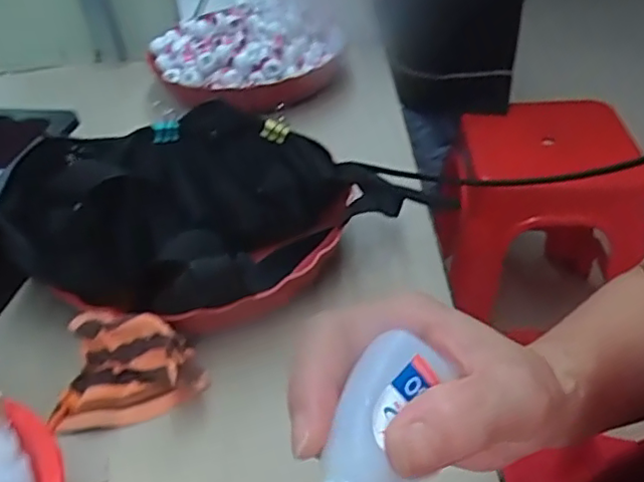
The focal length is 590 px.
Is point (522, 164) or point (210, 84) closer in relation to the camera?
point (210, 84)

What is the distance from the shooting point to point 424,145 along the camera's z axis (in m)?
1.182

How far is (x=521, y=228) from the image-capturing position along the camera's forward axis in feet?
3.276

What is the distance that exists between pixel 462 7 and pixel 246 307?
84.5 cm

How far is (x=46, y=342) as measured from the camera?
1.485 ft

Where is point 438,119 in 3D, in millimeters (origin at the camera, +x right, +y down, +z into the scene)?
(227, -236, 1161)

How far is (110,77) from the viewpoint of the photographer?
0.791 meters

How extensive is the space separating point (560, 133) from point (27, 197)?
2.967 feet

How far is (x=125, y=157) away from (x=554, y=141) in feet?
2.726

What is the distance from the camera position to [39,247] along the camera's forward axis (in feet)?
1.304

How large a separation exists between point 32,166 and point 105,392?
0.525 ft

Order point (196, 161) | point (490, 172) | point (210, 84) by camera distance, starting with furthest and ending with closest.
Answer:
point (490, 172), point (210, 84), point (196, 161)

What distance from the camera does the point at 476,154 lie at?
1036 millimetres

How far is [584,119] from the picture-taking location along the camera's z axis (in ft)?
3.410

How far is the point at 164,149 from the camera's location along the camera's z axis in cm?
43.6

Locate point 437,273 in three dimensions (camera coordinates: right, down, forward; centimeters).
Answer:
(9.1, 2.6, 46.7)

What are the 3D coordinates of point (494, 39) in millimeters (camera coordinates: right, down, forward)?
(325, -380, 1128)

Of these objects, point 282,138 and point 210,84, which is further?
point 210,84

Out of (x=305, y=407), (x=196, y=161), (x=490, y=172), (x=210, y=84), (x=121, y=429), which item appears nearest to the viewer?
(x=305, y=407)

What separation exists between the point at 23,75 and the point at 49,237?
1.659 ft

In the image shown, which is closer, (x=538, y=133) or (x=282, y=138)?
(x=282, y=138)

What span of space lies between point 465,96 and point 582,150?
0.247 m

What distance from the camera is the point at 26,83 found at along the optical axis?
80.1cm
